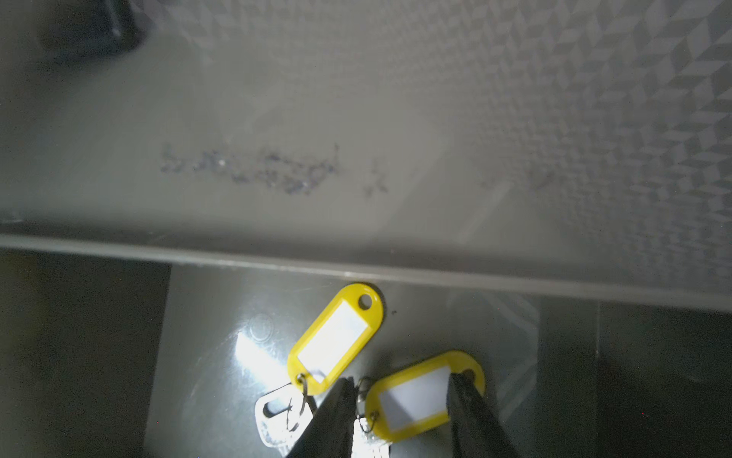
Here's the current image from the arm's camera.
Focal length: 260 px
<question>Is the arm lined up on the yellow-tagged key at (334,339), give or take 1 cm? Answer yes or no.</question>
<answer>no</answer>
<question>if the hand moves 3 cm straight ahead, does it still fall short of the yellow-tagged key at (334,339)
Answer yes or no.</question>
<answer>no</answer>
